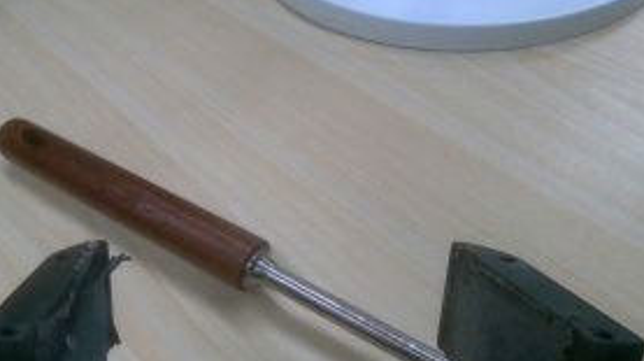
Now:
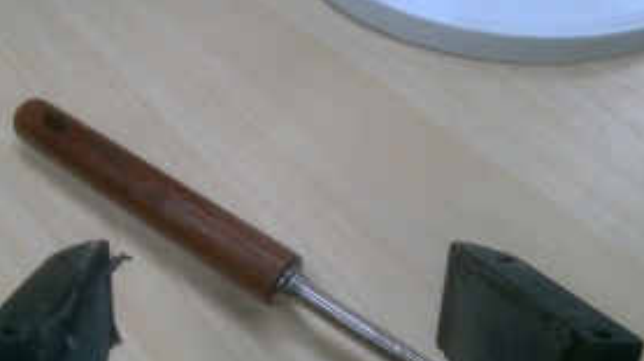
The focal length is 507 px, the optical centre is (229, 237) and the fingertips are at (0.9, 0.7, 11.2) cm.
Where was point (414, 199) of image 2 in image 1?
[379, 184]
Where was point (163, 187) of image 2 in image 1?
[137, 188]
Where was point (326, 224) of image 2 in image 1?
[294, 213]
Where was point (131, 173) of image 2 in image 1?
[106, 178]
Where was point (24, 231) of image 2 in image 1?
[11, 242]
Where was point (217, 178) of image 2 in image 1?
[190, 178]
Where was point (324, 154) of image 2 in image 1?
[291, 149]
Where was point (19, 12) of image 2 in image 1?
[2, 43]
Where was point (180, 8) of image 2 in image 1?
[151, 26]
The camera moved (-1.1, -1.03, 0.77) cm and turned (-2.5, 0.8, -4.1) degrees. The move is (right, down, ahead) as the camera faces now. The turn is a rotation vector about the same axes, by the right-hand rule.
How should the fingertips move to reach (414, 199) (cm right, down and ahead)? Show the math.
Match in image 1: (379, 184)
Lens distortion: small
With the camera's turn undone = (379, 184) rotated by (2.5, -0.8, 4.1) degrees = (376, 172)
Shift in x = 376 - 414 = -38 px
Pixels from centre = 376 - 229 = 147 px
Depth = (focal length * move right - pixels from centre * move ahead) / shift = (507 * (-1.1) - 147 * 0.77) / (-38) = (-557.7 - 113.19) / (-38) = -670.89 / (-38) = 17.7 cm
Right of the camera = (x - centre x) * depth / focal length = (414 - 229) * 17.7 / 507 = 6.5 cm
Down from the camera = (y - centre y) * depth / focal length = (199 - 237) * 17.7 / 507 = -1.3 cm
Offset = (right, down, depth) - fingertips = (6.5, -1.3, 17.7) - (0.9, 0.7, 11.2) = (5.6, -2.0, 6.5) cm
Between the fingers? no
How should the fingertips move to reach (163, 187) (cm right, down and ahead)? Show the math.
Match in image 1: (137, 188)
Lens distortion: small
With the camera's turn undone = (137, 188) rotated by (2.5, -0.8, 4.1) degrees = (134, 159)
Shift in x = 134 - 163 = -29 px
Pixels from centre = 134 - 229 = -95 px
Depth = (focal length * move right - pixels from centre * move ahead) / shift = (507 * (-1.1) - (-95) * 0.77) / (-29) = (-557.7 - (-73.15)) / (-29) = -484.55 / (-29) = 16.7 cm
Right of the camera = (x - centre x) * depth / focal length = (163 - 229) * 16.7 / 507 = -2.2 cm
Down from the camera = (y - centre y) * depth / focal length = (187 - 237) * 16.7 / 507 = -1.6 cm
Offset = (right, down, depth) - fingertips = (-2.2, -1.6, 16.7) - (0.9, 0.7, 11.2) = (-3.1, -2.3, 5.5) cm
Between the fingers? no
